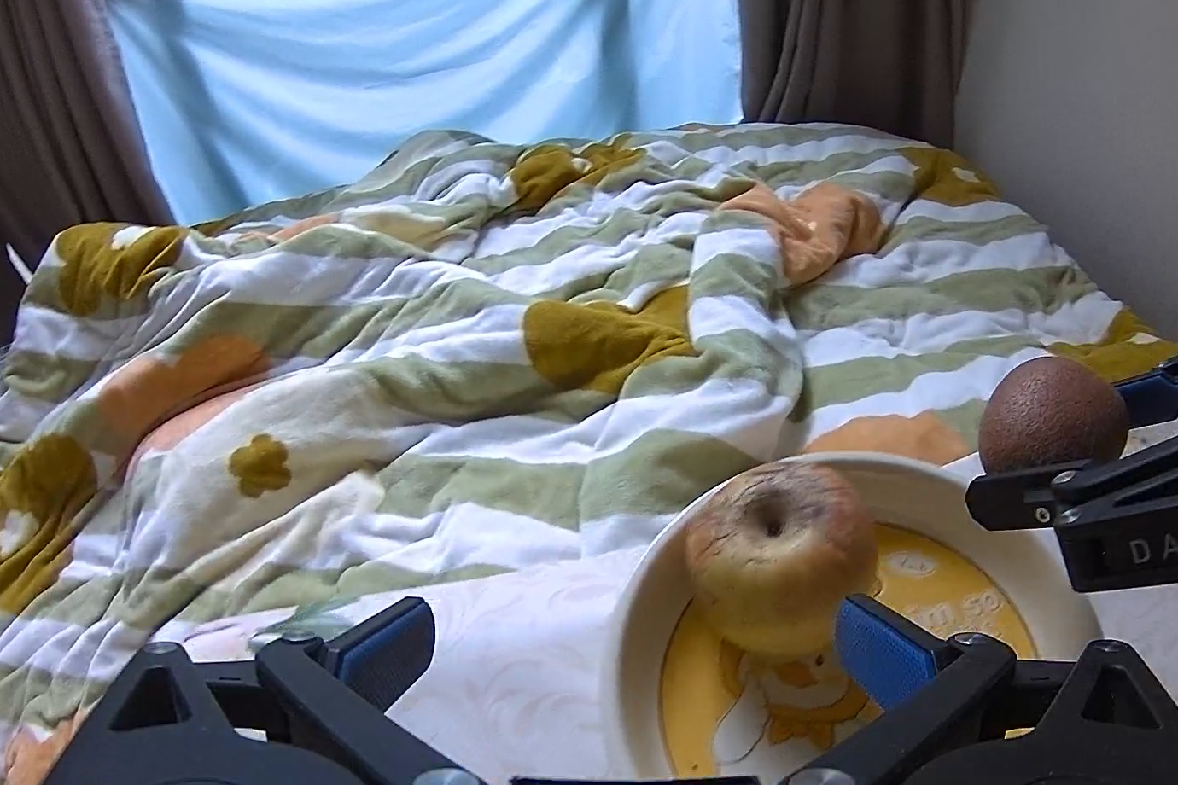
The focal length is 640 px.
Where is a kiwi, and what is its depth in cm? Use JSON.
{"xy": [1053, 415], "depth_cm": 17.2}
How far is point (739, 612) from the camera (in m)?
0.208
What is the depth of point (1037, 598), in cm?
22.6
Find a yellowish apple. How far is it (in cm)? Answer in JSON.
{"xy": [778, 558], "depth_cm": 20.5}
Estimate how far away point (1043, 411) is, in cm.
17.4
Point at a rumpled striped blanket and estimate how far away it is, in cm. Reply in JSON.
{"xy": [464, 340], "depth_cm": 62.3}
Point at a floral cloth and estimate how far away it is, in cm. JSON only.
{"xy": [516, 648], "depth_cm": 25.9}
